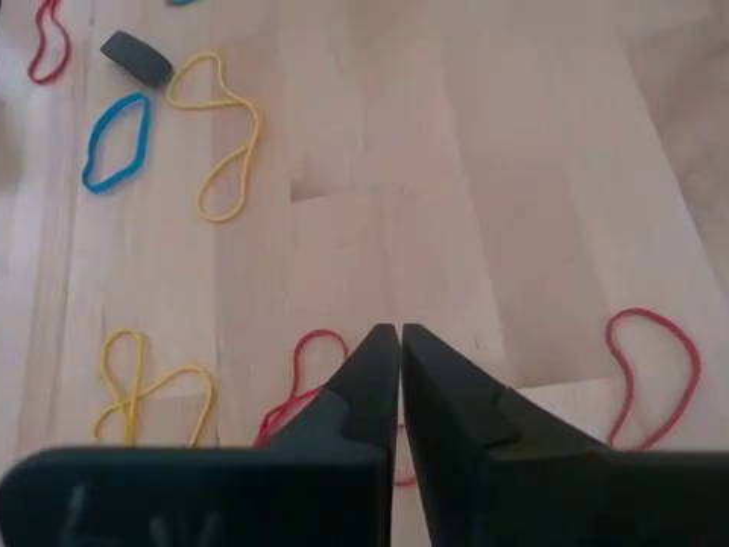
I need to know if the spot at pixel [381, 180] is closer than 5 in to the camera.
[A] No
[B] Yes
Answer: [A]
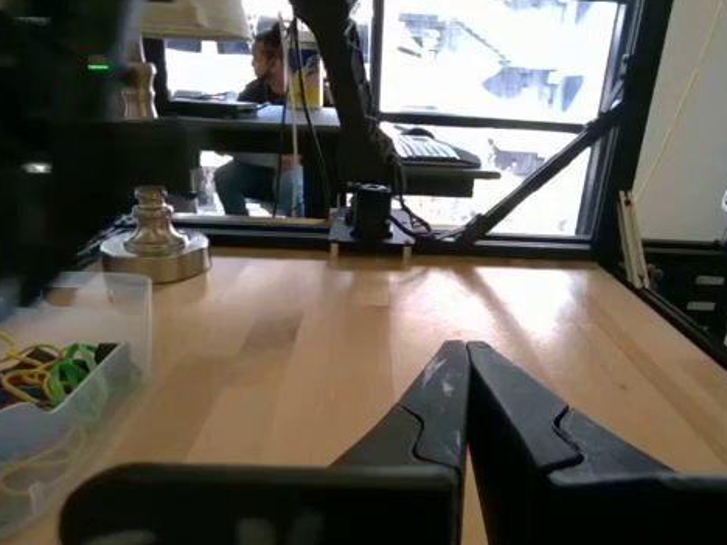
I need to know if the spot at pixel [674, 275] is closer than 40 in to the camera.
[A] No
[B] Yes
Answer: [B]
